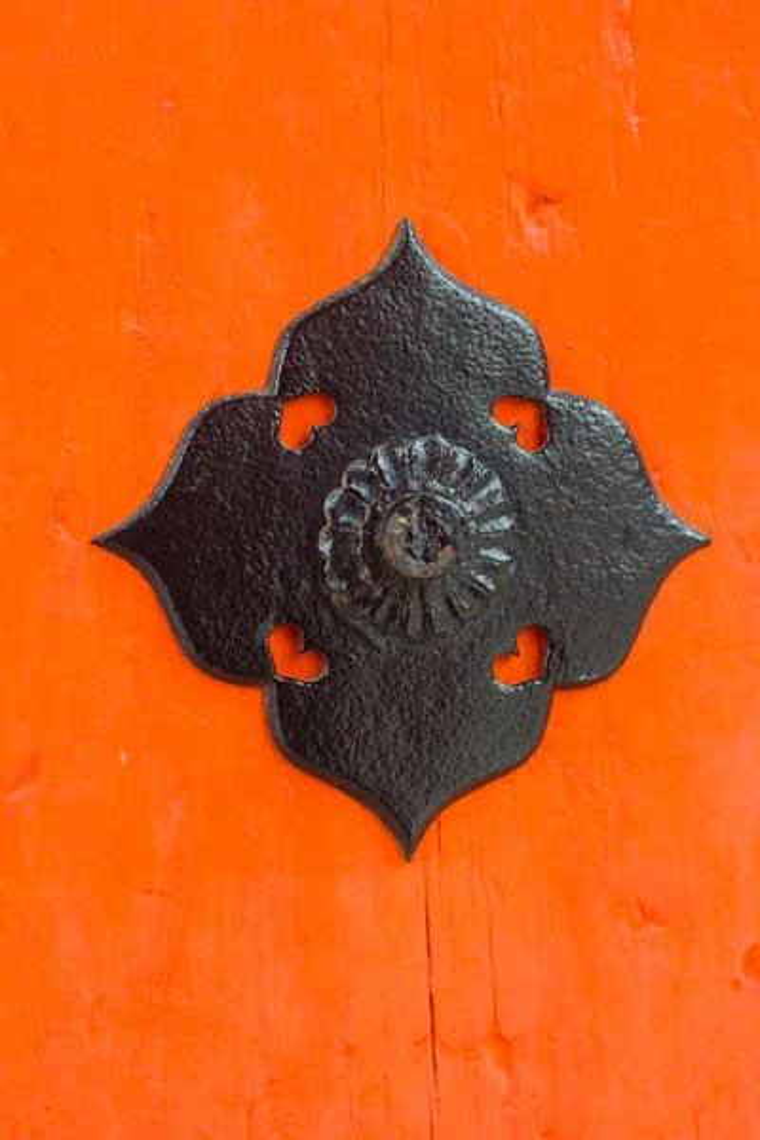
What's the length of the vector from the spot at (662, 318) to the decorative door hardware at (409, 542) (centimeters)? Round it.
11 cm.
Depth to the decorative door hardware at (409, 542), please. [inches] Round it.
19 in.
